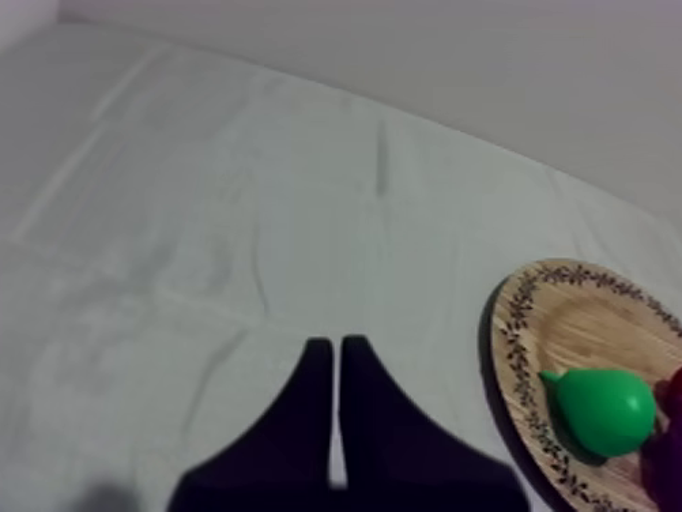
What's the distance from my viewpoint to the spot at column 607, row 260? 55.5 cm.
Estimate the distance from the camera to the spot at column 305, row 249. 42.8 cm.
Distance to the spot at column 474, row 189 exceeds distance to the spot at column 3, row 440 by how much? 32.8 cm.
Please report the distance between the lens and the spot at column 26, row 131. 43.8 cm.
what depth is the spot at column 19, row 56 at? 53.2 cm.
